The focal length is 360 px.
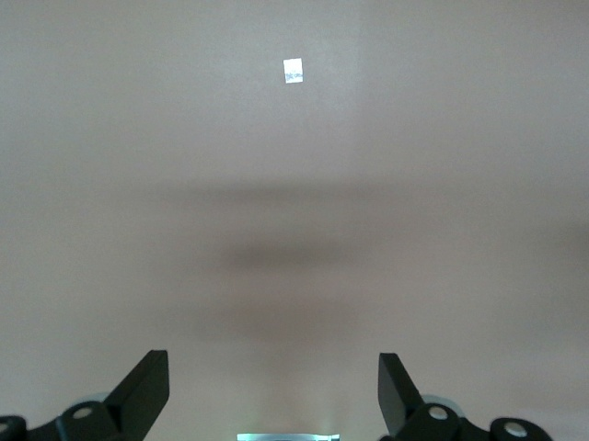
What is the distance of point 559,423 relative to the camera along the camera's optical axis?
0.691 m

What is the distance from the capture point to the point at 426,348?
0.629 m

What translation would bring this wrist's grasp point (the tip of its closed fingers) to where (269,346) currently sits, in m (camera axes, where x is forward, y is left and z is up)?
(0.458, 0.039, -0.152)

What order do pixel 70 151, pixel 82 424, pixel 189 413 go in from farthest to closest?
pixel 189 413 → pixel 70 151 → pixel 82 424

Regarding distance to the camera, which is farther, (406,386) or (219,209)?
(219,209)

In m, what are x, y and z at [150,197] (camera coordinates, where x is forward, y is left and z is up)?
(0.535, 0.221, 0.040)

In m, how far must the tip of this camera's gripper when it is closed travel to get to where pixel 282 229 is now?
0.394

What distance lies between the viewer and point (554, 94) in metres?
0.497

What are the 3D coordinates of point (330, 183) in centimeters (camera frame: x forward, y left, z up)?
(53.2, -5.0, 6.1)

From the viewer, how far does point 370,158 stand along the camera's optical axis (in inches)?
20.53

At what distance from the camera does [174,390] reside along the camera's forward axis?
0.650 meters

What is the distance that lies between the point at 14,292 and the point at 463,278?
74.0 cm

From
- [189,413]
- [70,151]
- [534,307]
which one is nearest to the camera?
[70,151]

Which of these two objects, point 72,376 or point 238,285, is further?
point 72,376

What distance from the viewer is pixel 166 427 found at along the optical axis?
26.71 inches

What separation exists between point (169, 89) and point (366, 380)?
1.915 feet

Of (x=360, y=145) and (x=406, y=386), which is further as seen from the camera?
(x=360, y=145)

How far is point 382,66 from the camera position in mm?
482

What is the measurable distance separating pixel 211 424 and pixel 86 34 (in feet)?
2.226

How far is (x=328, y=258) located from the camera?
571 mm

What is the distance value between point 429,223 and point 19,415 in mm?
813

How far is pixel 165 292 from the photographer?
585 mm

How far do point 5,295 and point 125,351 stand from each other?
211 millimetres

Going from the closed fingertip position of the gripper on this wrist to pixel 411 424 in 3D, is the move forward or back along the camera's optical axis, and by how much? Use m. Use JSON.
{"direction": "back", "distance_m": 0.062}

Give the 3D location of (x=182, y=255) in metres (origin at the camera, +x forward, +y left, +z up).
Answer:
(0.565, 0.182, -0.050)

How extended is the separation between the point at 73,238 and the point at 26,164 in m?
0.124

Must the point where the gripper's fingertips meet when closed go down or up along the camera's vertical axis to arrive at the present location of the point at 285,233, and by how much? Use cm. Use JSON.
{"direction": "up", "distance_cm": 4.8}
